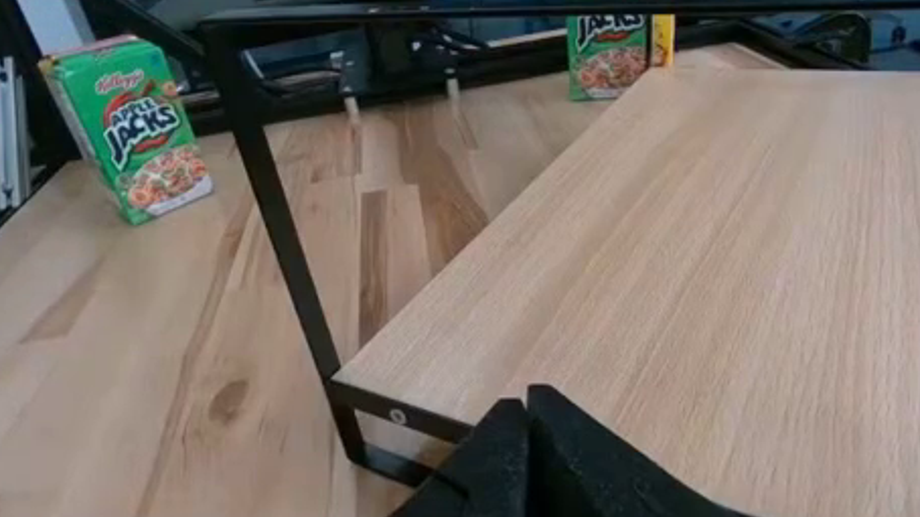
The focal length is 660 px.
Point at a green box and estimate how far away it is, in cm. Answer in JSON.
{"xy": [112, 84], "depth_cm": 48.5}
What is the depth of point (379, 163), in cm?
56.2
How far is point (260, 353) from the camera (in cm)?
35.9
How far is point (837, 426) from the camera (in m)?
0.204
